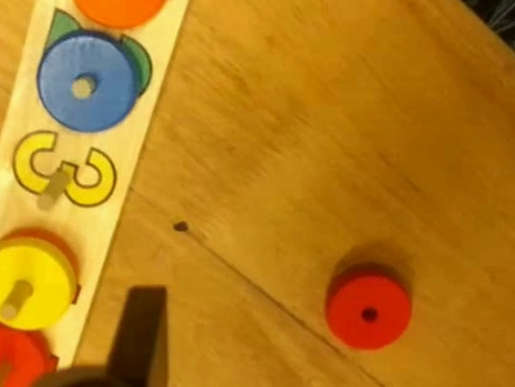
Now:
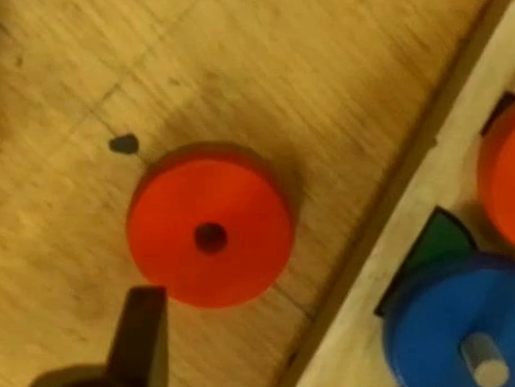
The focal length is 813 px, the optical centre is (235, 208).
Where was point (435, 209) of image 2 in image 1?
[55, 9]
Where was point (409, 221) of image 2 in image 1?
[43, 18]
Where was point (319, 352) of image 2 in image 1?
[10, 107]
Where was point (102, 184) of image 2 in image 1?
out of view
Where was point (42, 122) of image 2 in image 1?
out of view
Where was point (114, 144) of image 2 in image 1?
out of view
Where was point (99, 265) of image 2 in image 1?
out of view
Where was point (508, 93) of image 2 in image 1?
out of view
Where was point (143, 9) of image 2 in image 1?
out of view
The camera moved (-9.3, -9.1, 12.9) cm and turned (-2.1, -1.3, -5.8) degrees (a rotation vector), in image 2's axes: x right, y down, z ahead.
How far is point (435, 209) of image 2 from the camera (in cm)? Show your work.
In image 1: (55, 9)
Lens distortion: small
With the camera's turn undone = (55, 9) rotated by (2.1, 1.3, 5.8) degrees = (95, -38)
Parallax in x = 95 - 435 = -340 px
Pixels from centre = 95 - 235 = -140 px
Depth = (focal length * move right - pixels from centre * move ahead) / parallax = (813 * (-9.3) - (-140) * 12.9) / (-340) = (-7560.9 - (-1806)) / (-340) = -5754.9 / (-340) = 16.9 cm
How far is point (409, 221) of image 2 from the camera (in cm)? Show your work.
In image 1: (43, 18)
Lens distortion: small
With the camera's turn undone = (43, 18) rotated by (2.1, 1.3, 5.8) degrees = (82, -30)
Parallax in x = 82 - 409 = -327 px
Pixels from centre = 82 - 235 = -153 px
Depth = (focal length * move right - pixels from centre * move ahead) / parallax = (813 * (-9.3) - (-153) * 12.9) / (-327) = (-7560.9 - (-1973.7)) / (-327) = -5587.2 / (-327) = 17.1 cm
